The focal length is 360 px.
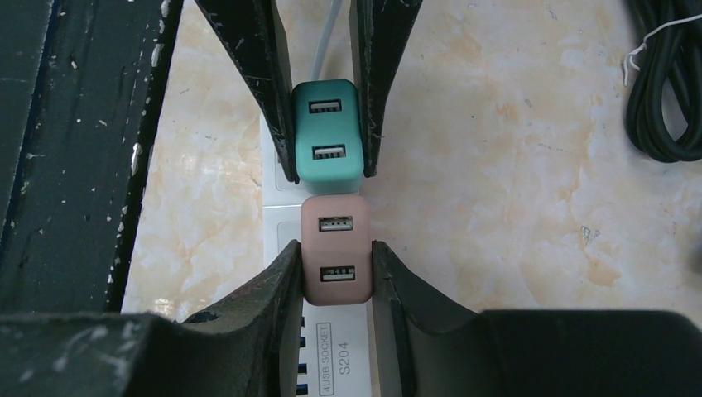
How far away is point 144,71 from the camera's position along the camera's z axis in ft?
0.694

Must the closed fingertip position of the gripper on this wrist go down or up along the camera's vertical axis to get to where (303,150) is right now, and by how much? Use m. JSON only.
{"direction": "up", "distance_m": 0.039}

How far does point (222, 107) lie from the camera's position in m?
0.213

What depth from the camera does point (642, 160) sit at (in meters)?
0.219

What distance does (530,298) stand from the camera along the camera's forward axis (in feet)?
0.690

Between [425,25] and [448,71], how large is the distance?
3.3 cm

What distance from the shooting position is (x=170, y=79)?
0.213 metres

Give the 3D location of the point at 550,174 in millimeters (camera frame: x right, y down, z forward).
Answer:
(121, -16, 217)

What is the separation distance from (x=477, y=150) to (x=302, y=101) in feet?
0.408

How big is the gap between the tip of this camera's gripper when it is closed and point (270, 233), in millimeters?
72

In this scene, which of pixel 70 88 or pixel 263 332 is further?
pixel 70 88

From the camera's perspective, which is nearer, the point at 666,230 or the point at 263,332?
the point at 263,332

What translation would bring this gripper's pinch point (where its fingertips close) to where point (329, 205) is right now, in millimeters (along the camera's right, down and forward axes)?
(-4, -19, -20)

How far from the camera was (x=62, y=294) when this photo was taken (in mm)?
198

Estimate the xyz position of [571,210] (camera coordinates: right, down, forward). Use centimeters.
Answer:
(13.4, 0.6, 21.5)

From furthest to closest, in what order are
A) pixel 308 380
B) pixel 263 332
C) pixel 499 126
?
pixel 499 126, pixel 308 380, pixel 263 332

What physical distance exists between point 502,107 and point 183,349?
223 millimetres

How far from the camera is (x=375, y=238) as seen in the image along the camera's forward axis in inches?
8.26

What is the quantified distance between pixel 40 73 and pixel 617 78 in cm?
35.0

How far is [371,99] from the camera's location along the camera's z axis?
122 millimetres

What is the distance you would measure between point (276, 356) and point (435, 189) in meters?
0.150

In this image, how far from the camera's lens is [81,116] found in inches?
8.14

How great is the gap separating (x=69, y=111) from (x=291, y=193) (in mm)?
139

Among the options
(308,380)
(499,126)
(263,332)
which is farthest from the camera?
(499,126)

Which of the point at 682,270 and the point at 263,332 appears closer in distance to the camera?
the point at 263,332

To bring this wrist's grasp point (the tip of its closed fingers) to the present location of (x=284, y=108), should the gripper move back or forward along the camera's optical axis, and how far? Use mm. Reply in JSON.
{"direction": "back", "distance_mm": 25}

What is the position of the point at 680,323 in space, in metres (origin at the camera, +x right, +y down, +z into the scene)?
(0.031, 0.012, 0.034)
